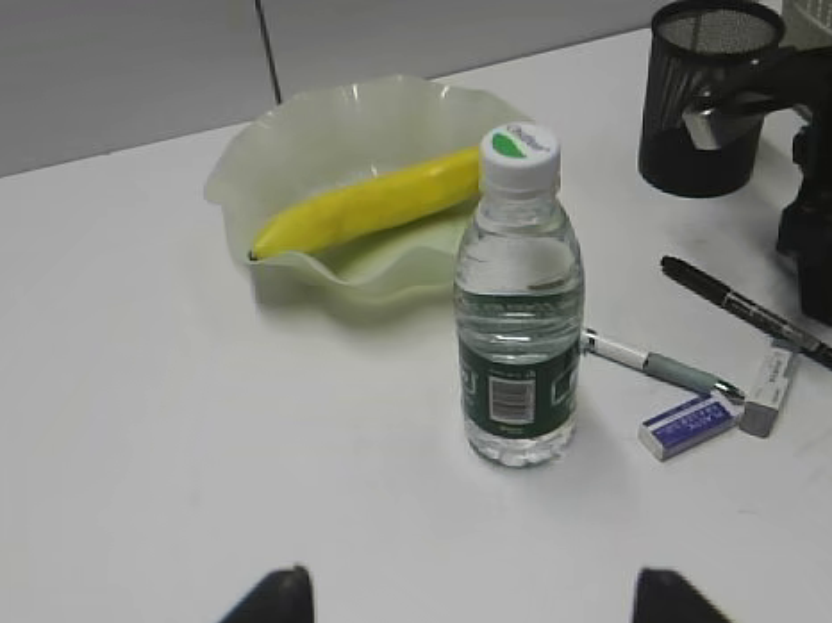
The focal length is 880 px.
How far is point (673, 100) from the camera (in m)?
0.555
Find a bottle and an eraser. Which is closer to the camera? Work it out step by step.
Bottle: at (518, 277), depth ≈ 36.3 cm
Eraser: at (677, 429), depth ≈ 44.5 cm
Compare the depths: 36.3 < 44.5
Answer: bottle
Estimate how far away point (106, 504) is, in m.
0.446
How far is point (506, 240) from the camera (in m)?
0.355
